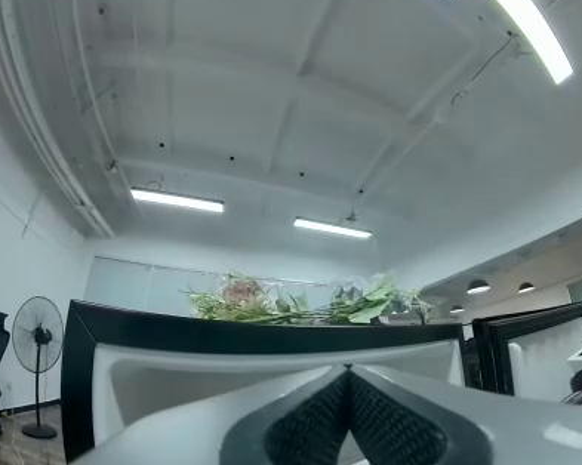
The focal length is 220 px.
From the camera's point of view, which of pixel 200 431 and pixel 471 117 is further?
pixel 471 117

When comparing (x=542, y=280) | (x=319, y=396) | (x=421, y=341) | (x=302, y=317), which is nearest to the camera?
(x=319, y=396)

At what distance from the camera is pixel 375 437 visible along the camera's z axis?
69 millimetres

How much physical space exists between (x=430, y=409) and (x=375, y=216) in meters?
4.796

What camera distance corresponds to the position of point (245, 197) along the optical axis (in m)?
4.208

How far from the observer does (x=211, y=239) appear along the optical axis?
4402mm

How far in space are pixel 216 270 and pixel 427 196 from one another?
13.954 feet

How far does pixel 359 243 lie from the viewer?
4.997m

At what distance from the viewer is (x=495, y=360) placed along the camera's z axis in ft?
0.582

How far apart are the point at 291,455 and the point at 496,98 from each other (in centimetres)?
360.2

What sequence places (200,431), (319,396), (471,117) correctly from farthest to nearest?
(471,117), (319,396), (200,431)

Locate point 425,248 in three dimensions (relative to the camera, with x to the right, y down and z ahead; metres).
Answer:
(2.707, 0.271, 3.968)

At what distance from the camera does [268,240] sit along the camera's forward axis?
4703 mm

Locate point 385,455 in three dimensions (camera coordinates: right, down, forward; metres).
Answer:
(0.033, 0.093, 0.060)

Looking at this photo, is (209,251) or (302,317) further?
(209,251)

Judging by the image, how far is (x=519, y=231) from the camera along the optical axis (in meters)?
2.323

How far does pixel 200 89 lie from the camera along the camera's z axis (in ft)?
8.657

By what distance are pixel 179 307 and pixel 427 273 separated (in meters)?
4.573

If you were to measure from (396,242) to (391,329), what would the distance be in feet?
16.599

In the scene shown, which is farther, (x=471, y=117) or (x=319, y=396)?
(x=471, y=117)

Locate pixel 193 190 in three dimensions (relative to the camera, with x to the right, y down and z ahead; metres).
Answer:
(-1.742, -0.755, 4.042)

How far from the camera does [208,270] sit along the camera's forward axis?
409.3 cm

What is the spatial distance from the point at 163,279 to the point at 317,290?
2829mm
